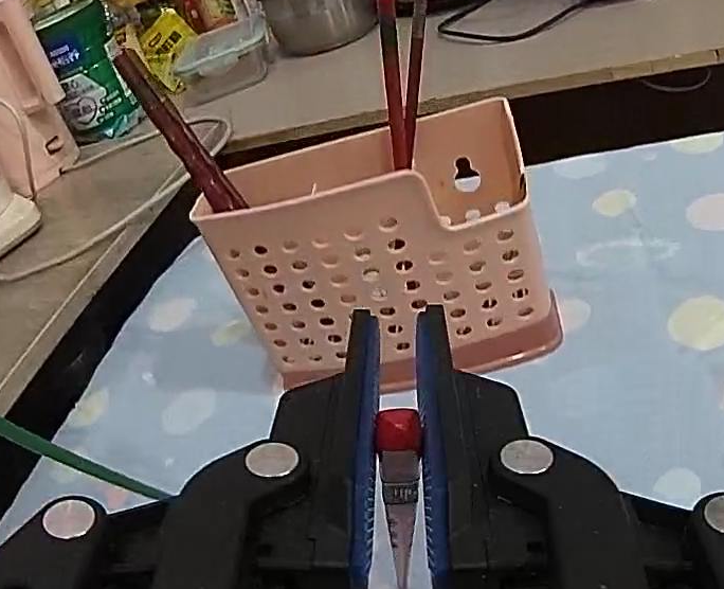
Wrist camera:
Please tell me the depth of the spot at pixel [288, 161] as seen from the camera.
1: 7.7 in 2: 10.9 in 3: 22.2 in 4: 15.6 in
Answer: 4: 15.6 in
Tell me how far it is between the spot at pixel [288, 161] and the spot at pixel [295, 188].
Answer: 0.7 in
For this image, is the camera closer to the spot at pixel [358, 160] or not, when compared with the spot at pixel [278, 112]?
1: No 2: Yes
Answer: 2: Yes
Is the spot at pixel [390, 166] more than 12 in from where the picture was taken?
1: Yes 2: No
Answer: 1: Yes
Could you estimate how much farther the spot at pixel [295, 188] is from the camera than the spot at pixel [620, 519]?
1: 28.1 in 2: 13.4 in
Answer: 2: 13.4 in
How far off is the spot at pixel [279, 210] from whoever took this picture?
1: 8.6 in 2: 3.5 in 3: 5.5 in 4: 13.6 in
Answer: 4: 13.6 in
